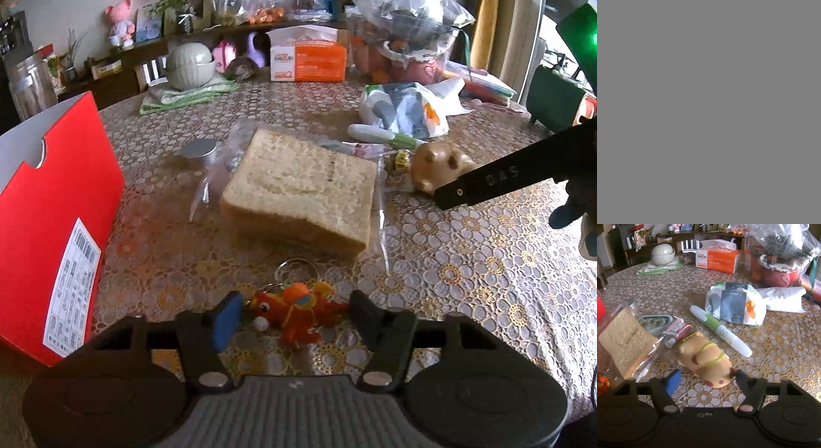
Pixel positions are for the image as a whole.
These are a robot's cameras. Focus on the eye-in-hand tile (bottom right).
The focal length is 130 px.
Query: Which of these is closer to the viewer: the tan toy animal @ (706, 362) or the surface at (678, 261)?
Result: tan toy animal @ (706, 362)
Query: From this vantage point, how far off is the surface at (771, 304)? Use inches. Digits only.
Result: 11
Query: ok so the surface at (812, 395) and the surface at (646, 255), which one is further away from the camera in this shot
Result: surface at (646, 255)
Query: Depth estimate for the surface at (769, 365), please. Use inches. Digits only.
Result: 7
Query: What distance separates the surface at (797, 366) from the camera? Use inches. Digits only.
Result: 7
